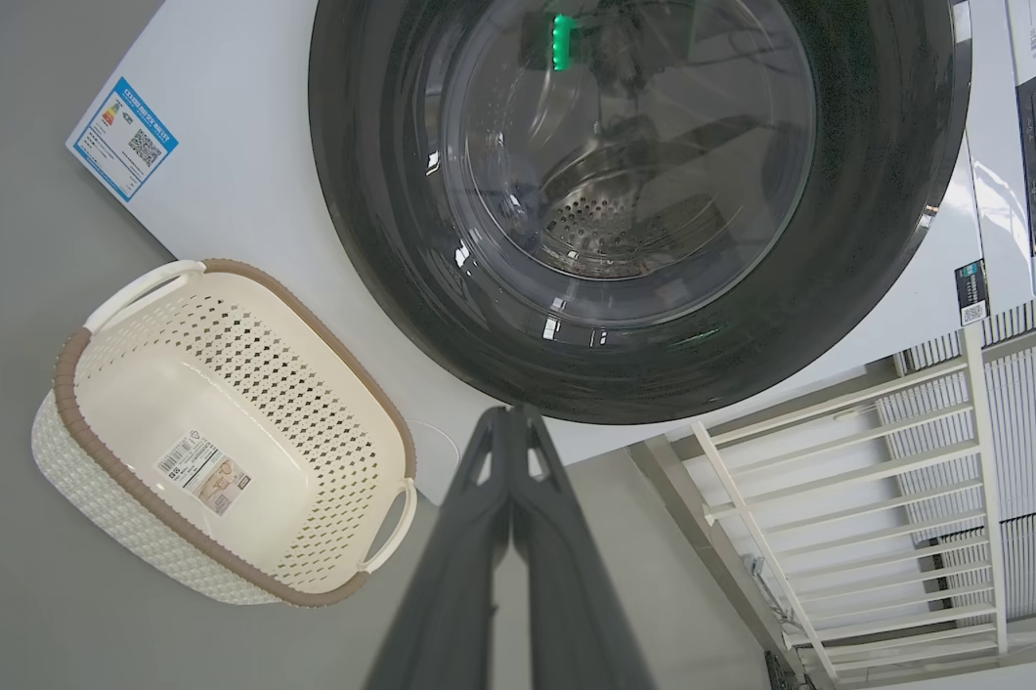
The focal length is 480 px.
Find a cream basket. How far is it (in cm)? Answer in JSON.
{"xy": [223, 442], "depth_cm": 46.8}
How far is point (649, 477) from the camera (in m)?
1.52
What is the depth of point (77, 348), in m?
0.28
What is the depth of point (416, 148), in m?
0.37
